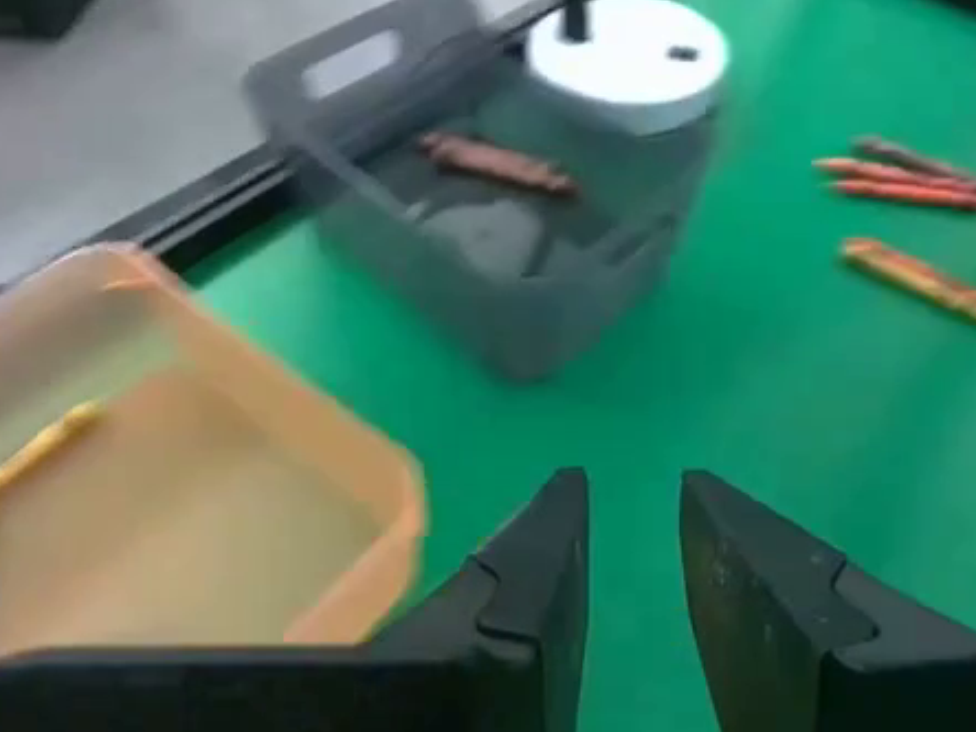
What two moves in the plane normal to the approach direction would put the TCP in line with the grey tray at (489, 172)? A rough figure will do.
Answer: Left by 0.06 m and up by 0.03 m.
What distance is the orange tray at (124, 480) from the robot's fingertips? A rough figure will do.
Answer: 0.28 m.
Tool tip moves 0.1 m along its heading. Still short of the grey tray at (489, 172) afterwards? Yes or no?
Answer: Yes.
